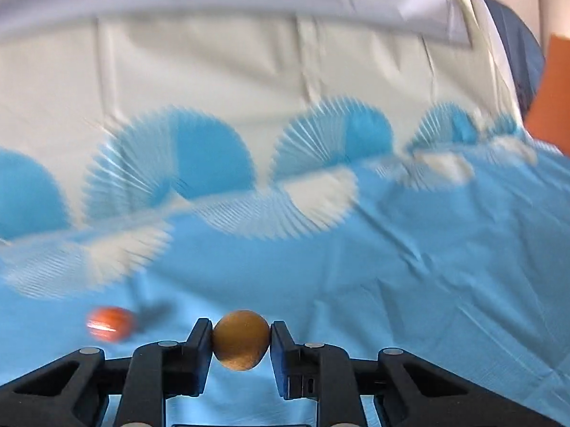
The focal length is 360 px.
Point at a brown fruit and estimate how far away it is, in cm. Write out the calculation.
Pixel: (241, 339)
Edges: (241, 310), (241, 371)
Size in pixels = 371 − 310 = 61 px
Real size ≈ 2.3 cm
Depth = focal length × real size ÷ size in pixels = 360 × 2.3 ÷ 61 = 13.6 cm
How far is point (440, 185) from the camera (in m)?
0.509
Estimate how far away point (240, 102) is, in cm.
50.0
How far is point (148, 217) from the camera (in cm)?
50.0
